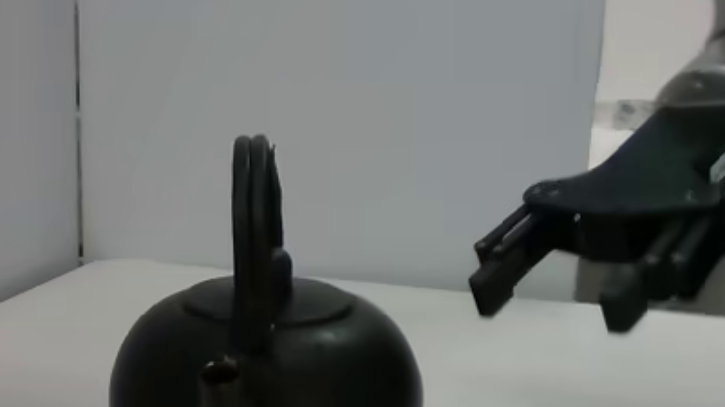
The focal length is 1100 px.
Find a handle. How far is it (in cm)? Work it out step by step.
Pixel: (263, 272)
Endpoints: (262, 136), (262, 351)
Span in pixels = 351 - 136 = 215 px
True span ≈ 8.3 cm
Depth = focal length · true span / span in pixels = 1100 · 8.3 / 215 = 42.5 cm
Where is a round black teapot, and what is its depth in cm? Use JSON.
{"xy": [268, 389], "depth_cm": 39.7}
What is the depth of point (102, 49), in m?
0.889
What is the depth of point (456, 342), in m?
0.700
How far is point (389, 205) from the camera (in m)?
0.841
